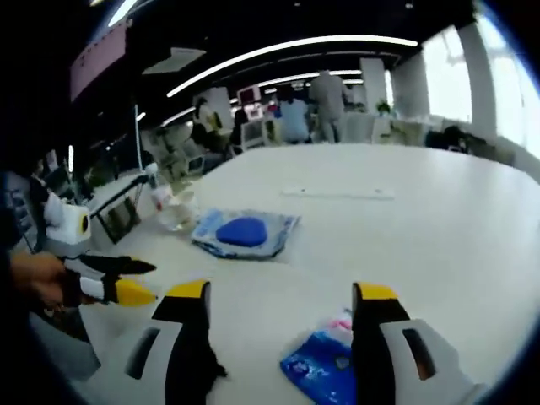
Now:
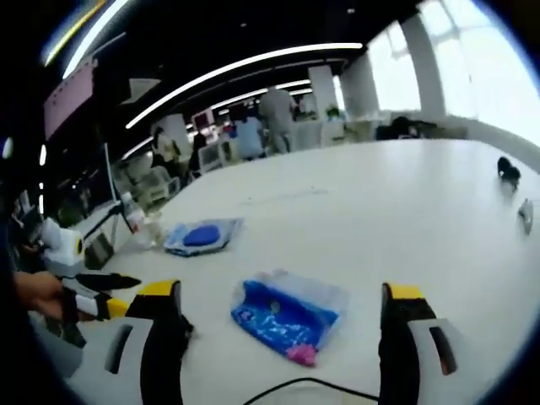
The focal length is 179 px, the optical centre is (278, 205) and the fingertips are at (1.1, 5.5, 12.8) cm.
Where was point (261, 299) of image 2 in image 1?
[325, 354]
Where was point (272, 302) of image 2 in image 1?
[339, 357]
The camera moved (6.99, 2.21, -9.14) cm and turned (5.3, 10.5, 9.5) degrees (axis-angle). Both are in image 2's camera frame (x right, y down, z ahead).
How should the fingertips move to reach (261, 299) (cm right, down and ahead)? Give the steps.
Match in image 1: (325, 354)
Lens distortion: too large to triangulate
Estimated depth ≈ 21.0 cm
Right of the camera ≈ -2.2 cm
Down from the camera ≈ 12.3 cm
From the fingertips = (right, down, depth) − fingertips = (-2.2, 12.3, 21.0) − (1.1, 5.5, 12.8) = (-3.3, 6.8, 8.2) cm
Would closing now pinch that exact spot? no
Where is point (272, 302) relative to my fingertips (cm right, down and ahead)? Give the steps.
Match in image 1: (339, 357)
Lens distortion: too large to triangulate
Estimated depth ≈ 20.4 cm
Right of the camera ≈ -0.8 cm
Down from the camera ≈ 12.3 cm
From the fingertips = (right, down, depth) − fingertips = (-0.8, 12.3, 20.4) − (1.1, 5.5, 12.8) = (-1.9, 6.8, 7.6) cm
Would closing now pinch that exact spot? no
